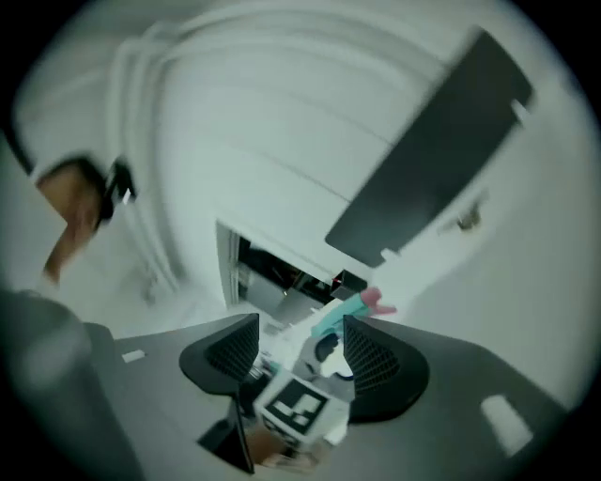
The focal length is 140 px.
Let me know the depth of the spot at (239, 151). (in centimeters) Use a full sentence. Along the camera's viewing axis, the spot at (239, 151) is 65.7 cm out.
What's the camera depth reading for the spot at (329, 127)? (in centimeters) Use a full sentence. The z-distance from the camera to the spot at (329, 127) is 47.4 cm.
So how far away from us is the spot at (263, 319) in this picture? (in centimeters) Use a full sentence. The range from the camera to the spot at (263, 319) is 257.1 cm.
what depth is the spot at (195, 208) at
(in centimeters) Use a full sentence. Seen from the camera, the spot at (195, 208) lies at a depth of 107.2 cm.
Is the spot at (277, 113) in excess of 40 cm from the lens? yep
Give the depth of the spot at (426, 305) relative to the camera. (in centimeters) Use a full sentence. Judging by eye, the spot at (426, 305) is 23.7 cm from the camera.
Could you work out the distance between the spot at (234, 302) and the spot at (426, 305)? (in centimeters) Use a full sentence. The distance separating the spot at (234, 302) and the spot at (426, 305) is roughly 298.6 cm.
